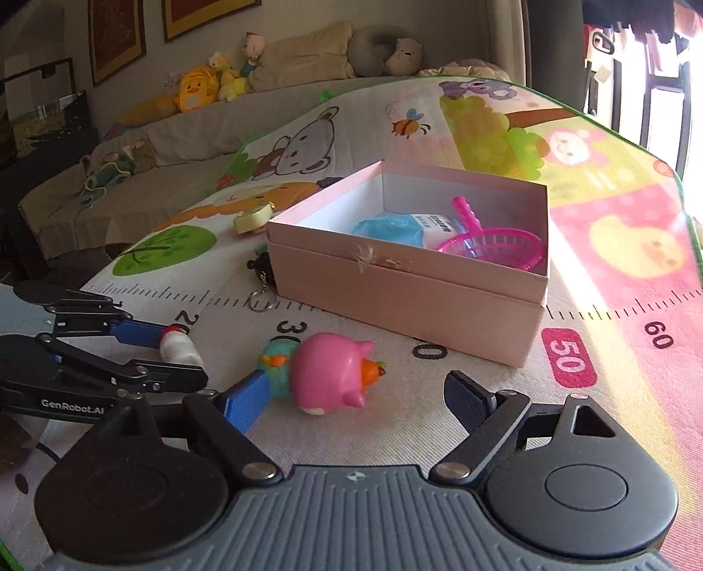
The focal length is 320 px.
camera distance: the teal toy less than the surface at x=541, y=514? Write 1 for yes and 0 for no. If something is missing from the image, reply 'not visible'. 0
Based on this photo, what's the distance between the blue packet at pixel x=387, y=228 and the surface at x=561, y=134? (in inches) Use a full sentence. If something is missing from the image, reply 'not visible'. The direct distance between the blue packet at pixel x=387, y=228 and the surface at x=561, y=134 works out to 15.7 inches.
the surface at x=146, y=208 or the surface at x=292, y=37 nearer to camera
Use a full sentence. Between the surface at x=146, y=208 and the surface at x=292, y=37, the one more in the foreground is the surface at x=146, y=208.
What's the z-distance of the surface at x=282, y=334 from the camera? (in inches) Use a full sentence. In this image, the depth of the surface at x=282, y=334 is roughly 9.3 inches.
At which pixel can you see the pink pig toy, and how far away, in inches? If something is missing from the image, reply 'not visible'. x=334, y=373, 6.4 inches
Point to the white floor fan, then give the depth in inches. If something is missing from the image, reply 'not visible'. not visible
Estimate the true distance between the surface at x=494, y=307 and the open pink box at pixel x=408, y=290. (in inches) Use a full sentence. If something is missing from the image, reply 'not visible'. distance from the surface at x=494, y=307 to the open pink box at pixel x=408, y=290 is roughly 2.1 inches
